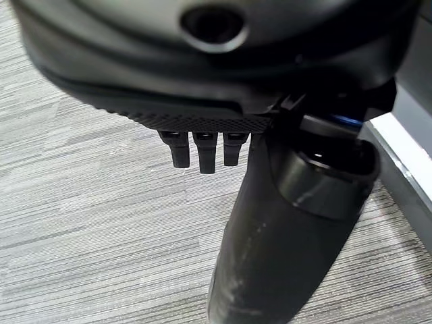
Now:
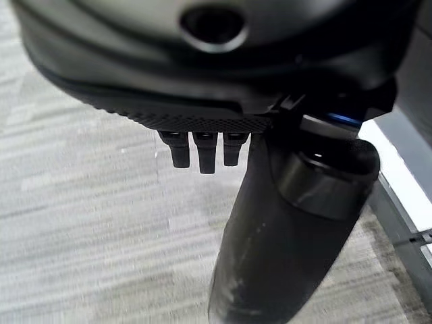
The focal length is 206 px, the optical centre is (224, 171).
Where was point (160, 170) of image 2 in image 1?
[189, 188]
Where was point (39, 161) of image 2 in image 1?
[76, 183]
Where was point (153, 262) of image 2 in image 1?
[186, 282]
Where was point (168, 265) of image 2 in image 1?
[201, 286]
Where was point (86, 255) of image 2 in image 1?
[122, 275]
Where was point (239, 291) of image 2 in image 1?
on the gripper
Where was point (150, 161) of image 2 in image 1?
[178, 180]
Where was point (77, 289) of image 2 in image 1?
[114, 310]
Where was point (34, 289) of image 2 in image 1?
[74, 309]
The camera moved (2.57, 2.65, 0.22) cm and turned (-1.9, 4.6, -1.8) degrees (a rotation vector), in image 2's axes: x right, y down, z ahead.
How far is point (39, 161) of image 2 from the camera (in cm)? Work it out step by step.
Match in image 1: (76, 183)
Lens distortion: small
With the camera's turn undone = (76, 183) rotated by (1.9, -4.6, 1.8) degrees = (49, 171)
Disparity in x = 49 - 39 = 10 px
Pixels from centre = 49 - 224 = -175 px
Depth = (focal length × move right - pixels from centre × move ahead) / disparity = (206 × 2.57 - (-175) × 0.22) / 10 = (529.42 - (-38.5)) / 10 = 567.92 / 10 = 56.8 cm
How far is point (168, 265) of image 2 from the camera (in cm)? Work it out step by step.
Match in image 1: (201, 286)
Lens distortion: small
With the camera's turn undone = (201, 286) rotated by (1.9, -4.6, 1.8) degrees = (181, 278)
Disparity in x = 181 - 168 = 13 px
Pixels from centre = 181 - 224 = -43 px
Depth = (focal length × move right - pixels from centre × move ahead) / disparity = (206 × 2.57 - (-43) × 0.22) / 13 = (529.42 - (-9.46)) / 13 = 538.88 / 13 = 41.5 cm
